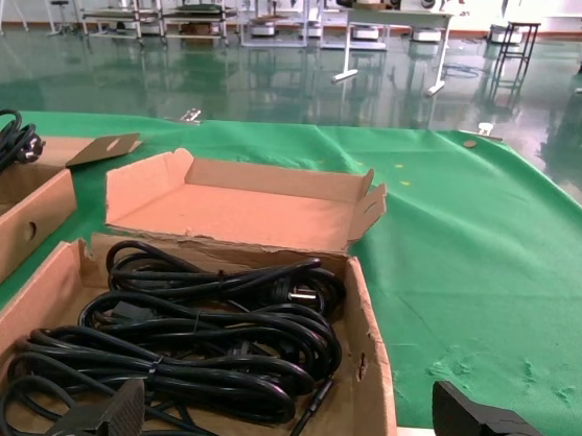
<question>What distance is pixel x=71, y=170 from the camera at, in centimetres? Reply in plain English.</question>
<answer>The distance between the lens and pixel x=71, y=170 is 55.0 cm.</answer>
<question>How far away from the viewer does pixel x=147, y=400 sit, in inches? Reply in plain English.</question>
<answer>In this image, the depth of pixel x=147, y=400 is roughly 10.3 in.</answer>
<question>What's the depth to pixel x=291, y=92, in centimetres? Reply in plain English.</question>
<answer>The range from the camera to pixel x=291, y=92 is 335.8 cm.</answer>
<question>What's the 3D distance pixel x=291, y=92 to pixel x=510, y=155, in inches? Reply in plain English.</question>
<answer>The straight-line distance between pixel x=291, y=92 and pixel x=510, y=155 is 115.2 in.</answer>
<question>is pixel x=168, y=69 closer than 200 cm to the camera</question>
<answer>No.</answer>
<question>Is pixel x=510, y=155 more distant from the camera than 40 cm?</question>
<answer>Yes.</answer>
